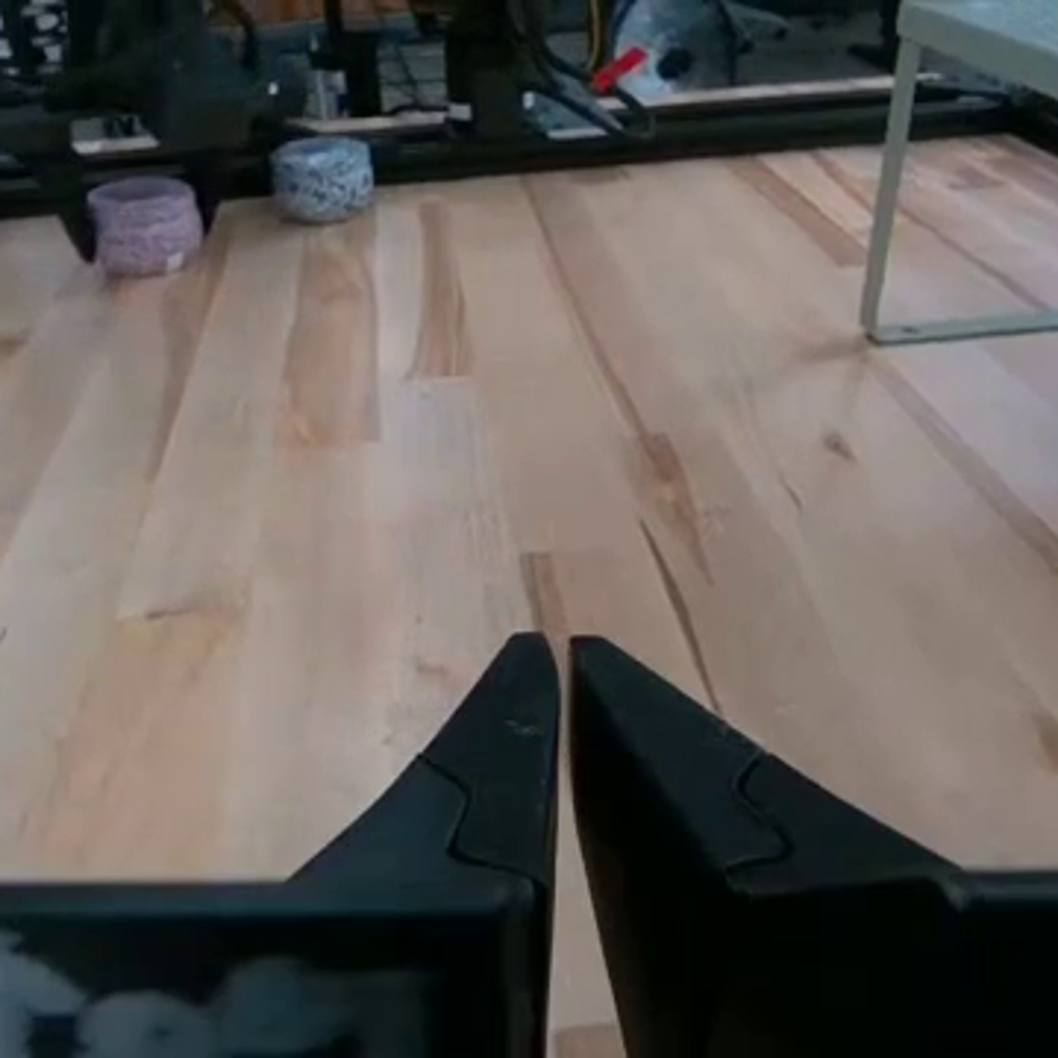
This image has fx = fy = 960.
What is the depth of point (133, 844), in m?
0.235
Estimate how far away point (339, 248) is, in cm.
55.2
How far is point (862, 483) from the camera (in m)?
0.341
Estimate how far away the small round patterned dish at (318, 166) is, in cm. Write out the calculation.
True span ≈ 5.9 cm
Edge pixels: (274, 180), (371, 180)
Apparent span = 371 - 274 = 97 px
Distance from the camera = focal length · true span / apparent span = 960 · 5.9 / 97 = 58.4 cm
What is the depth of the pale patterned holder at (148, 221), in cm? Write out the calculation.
True span ≈ 5.5 cm
Edge pixels: (97, 234), (198, 217)
Apparent span = √((198 - 97)² + (234 - 217)²) = 102 px
Distance from the camera = focal length · true span / apparent span = 960 · 5.5 / 102 = 51.8 cm
